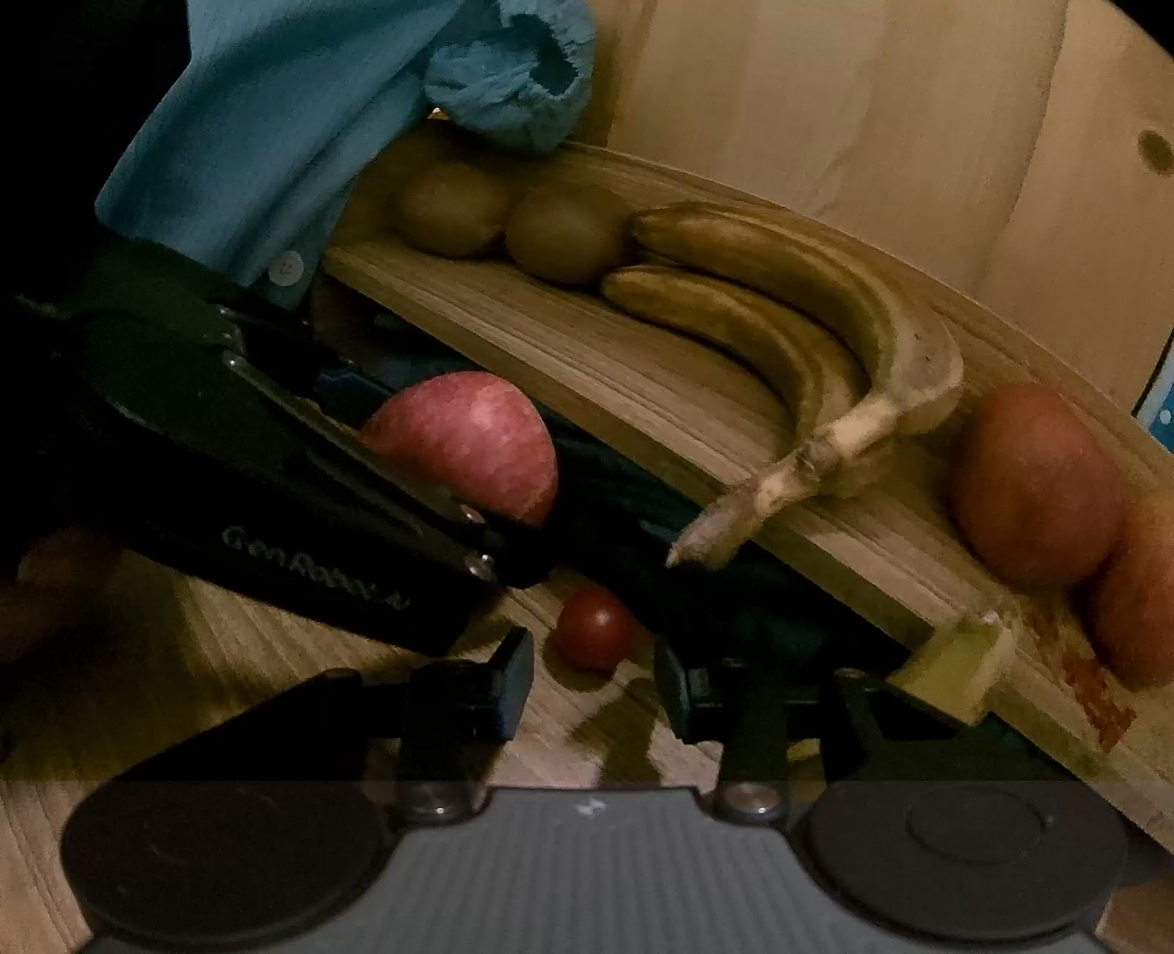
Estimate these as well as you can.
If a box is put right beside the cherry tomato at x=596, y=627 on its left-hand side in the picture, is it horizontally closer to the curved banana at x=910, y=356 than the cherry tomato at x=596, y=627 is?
no
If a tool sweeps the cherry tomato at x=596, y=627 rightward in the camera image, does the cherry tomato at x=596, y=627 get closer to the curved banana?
yes
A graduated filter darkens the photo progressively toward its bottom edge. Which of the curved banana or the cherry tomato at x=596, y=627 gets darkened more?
the cherry tomato
